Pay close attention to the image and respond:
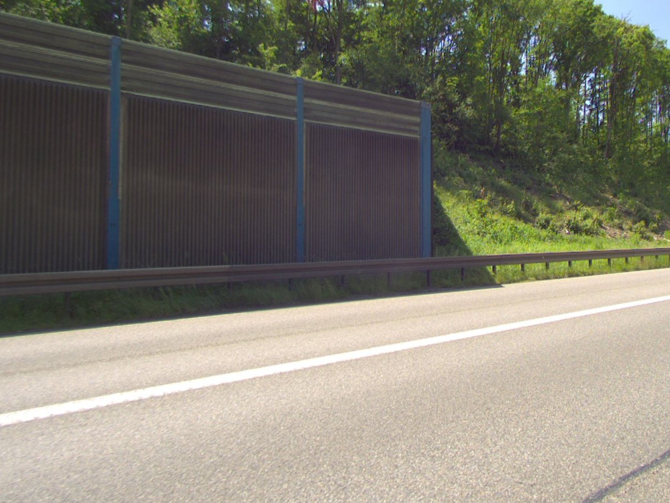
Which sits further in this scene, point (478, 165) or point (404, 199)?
point (478, 165)

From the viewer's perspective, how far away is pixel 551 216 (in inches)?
1312

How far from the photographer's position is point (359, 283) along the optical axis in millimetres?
12404

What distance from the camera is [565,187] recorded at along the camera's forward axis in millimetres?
47688

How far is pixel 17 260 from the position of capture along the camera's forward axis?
9646mm

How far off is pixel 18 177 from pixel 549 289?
36.0ft

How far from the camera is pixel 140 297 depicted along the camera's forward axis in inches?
382

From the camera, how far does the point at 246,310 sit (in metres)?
9.60

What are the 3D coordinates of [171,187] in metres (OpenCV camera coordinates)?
(-3.21, -1.25, 11.02)

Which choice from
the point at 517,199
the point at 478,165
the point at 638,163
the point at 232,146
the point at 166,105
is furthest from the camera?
the point at 638,163

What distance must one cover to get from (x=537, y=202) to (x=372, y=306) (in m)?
30.3

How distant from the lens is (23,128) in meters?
9.62

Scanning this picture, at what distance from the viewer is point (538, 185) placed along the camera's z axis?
1792 inches

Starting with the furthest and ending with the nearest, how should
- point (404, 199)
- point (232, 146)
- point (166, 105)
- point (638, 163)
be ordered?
point (638, 163) → point (404, 199) → point (232, 146) → point (166, 105)

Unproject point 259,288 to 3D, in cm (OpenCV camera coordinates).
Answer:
(-148, 69, 1092)

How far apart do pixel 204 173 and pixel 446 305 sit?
18.4 ft

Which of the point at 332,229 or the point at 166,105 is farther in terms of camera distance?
the point at 332,229

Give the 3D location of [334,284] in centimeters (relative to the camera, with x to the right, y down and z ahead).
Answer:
(2, 73, 1234)

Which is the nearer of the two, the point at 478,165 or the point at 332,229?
the point at 332,229

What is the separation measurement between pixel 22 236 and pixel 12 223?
0.82ft

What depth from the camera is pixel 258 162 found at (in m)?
12.0

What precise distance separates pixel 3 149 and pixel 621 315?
10.7m

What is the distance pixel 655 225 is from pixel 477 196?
1889 centimetres
